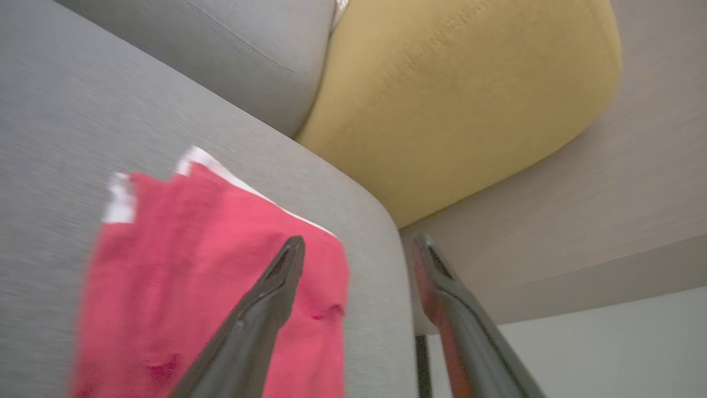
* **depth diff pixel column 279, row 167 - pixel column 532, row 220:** -163 mm.
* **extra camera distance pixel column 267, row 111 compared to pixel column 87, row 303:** 306 mm.
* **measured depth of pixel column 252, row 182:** 236 mm.
